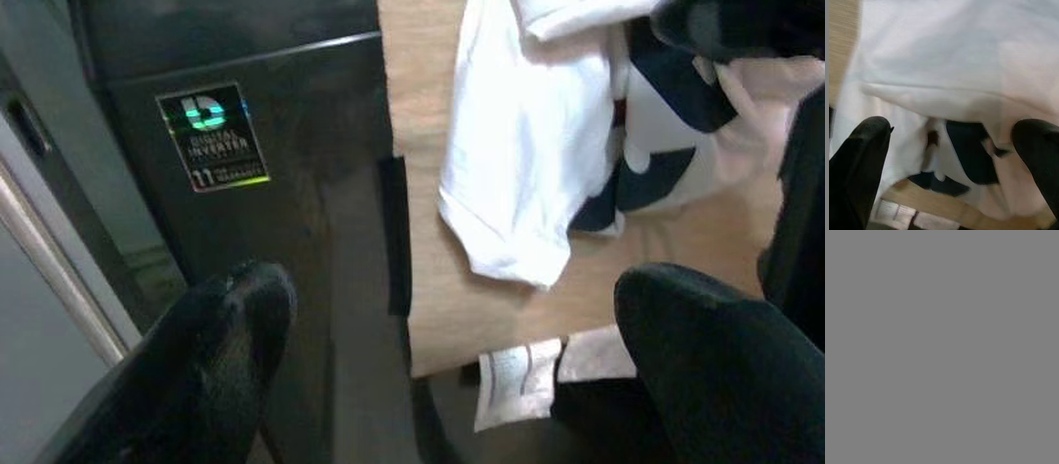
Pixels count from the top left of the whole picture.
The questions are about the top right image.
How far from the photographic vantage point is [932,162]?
0.193 meters

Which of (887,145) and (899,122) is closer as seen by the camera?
(887,145)

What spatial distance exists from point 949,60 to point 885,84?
52 millimetres

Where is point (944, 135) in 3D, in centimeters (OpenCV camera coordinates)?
(0.0, 1.7, 15.6)

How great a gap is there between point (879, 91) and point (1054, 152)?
11.6cm

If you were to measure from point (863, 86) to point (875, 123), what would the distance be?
69 mm

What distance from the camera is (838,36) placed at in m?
0.166

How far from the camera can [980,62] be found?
0.350 feet

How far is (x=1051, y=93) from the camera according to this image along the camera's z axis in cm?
11.0

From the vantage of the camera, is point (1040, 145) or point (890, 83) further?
point (890, 83)

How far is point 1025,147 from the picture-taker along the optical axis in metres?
0.095

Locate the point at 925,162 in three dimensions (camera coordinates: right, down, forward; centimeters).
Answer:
(-1.8, 4.8, 19.5)

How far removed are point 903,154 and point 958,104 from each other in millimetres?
88

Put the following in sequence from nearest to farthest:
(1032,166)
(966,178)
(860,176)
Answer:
(860,176) < (1032,166) < (966,178)

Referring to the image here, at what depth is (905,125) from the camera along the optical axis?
15.7 cm

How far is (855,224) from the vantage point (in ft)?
0.205

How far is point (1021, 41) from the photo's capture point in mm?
105
